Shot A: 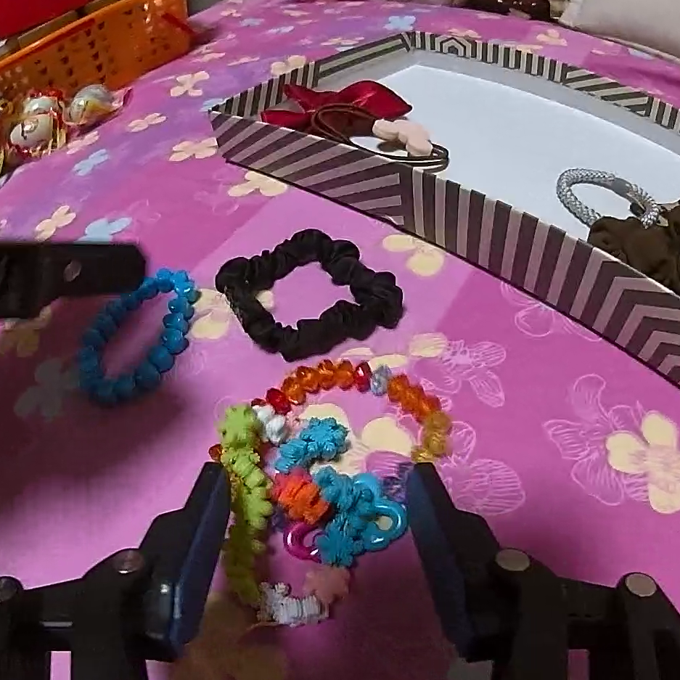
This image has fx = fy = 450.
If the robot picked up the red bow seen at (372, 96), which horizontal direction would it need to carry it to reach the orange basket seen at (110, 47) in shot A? left
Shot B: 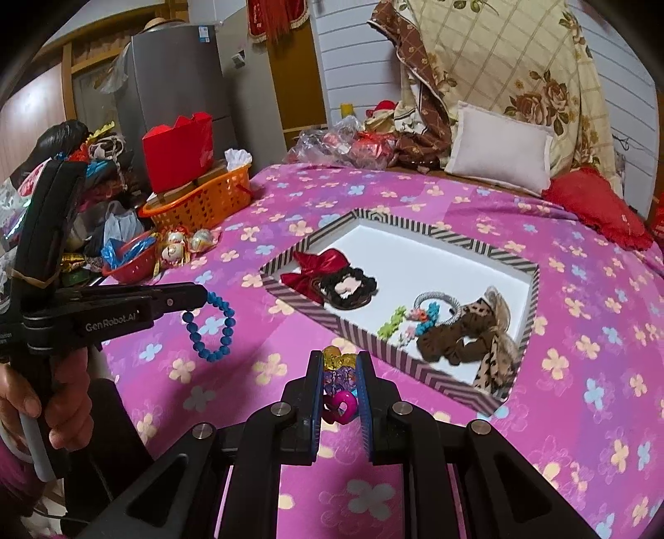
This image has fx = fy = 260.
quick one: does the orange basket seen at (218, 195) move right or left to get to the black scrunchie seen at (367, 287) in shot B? right
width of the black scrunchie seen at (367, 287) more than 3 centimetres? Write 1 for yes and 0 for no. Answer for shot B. 1
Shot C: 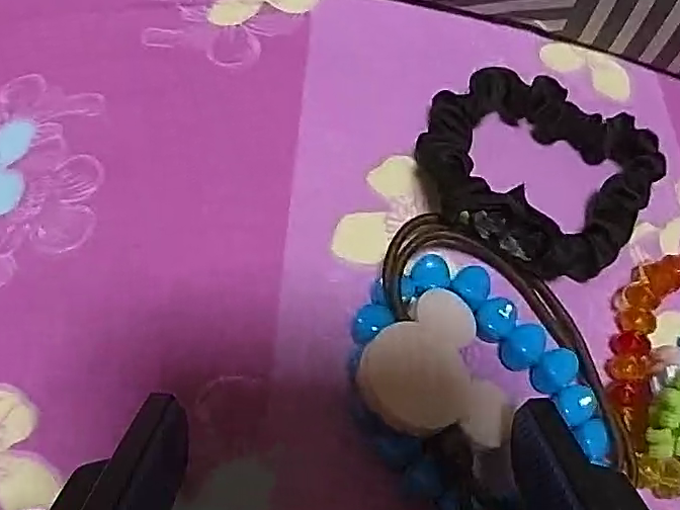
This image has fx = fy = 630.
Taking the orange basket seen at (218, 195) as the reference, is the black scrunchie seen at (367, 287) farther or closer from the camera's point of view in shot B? closer
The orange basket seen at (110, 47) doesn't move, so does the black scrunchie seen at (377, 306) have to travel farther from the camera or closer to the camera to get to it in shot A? farther
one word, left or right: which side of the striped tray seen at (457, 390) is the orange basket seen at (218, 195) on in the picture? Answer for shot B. left
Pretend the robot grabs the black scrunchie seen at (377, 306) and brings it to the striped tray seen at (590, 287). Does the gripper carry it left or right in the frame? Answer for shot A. right
